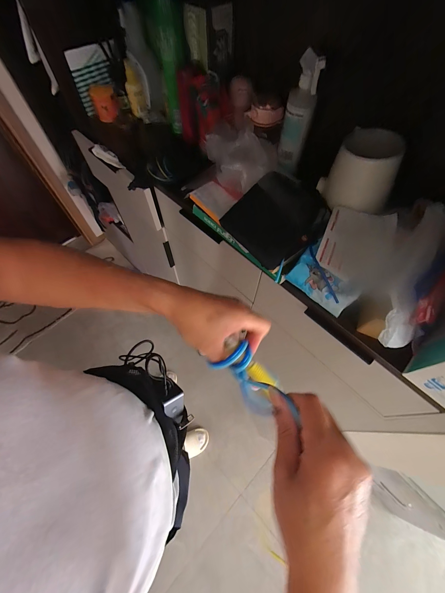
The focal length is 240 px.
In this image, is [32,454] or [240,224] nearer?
[32,454]

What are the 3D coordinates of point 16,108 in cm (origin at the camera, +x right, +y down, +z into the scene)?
(-93.5, -85.4, 110.4)

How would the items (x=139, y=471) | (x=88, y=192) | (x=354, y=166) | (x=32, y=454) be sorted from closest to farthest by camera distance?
(x=32, y=454)
(x=139, y=471)
(x=354, y=166)
(x=88, y=192)

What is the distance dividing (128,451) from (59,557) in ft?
0.424

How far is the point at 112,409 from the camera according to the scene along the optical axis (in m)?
0.312

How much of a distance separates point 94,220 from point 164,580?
6.055 feet

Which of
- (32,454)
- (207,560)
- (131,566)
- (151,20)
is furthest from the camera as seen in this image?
(207,560)

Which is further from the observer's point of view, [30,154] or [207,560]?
[30,154]

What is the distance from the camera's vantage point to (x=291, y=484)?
0.196 metres

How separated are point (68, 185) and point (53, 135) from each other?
27.6 cm

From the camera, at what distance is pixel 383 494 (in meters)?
1.044

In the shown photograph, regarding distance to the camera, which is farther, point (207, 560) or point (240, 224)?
point (207, 560)

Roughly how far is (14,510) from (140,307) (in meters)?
0.203

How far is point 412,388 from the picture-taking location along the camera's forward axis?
0.416 m

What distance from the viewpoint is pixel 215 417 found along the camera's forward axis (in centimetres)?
134.2

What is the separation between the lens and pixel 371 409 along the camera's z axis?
558 mm

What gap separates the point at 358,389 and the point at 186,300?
0.471 meters

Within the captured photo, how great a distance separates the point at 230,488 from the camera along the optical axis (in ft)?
3.867

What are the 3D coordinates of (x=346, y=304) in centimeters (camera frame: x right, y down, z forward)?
(21.0, 1.3, 41.2)

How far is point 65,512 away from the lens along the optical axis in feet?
0.608

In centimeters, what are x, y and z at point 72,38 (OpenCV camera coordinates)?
(-51.0, -87.8, 82.7)

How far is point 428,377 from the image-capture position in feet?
1.213

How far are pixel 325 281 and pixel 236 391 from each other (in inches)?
42.32
